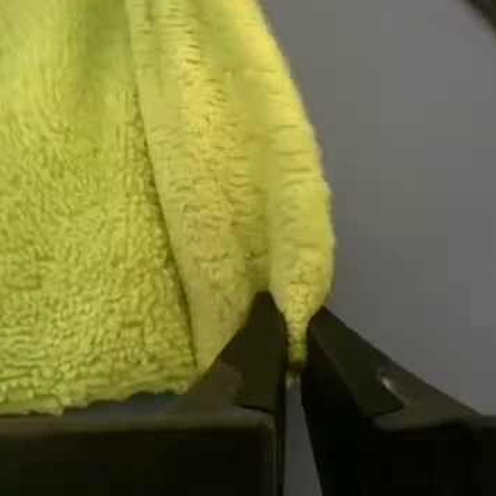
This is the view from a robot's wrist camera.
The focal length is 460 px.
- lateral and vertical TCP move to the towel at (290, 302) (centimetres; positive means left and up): +0.1, +1.0
